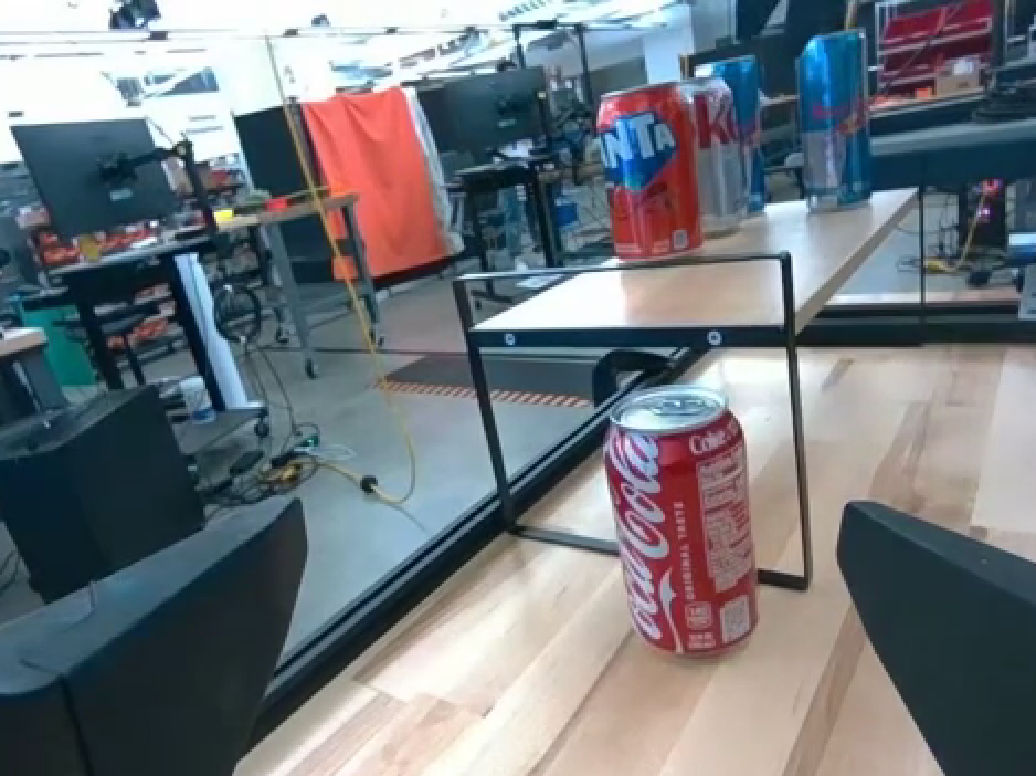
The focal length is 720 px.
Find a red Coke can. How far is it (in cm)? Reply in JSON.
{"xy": [685, 518], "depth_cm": 31.5}
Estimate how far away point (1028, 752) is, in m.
0.07
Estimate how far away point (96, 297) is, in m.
3.13
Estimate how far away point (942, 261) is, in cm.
72.3
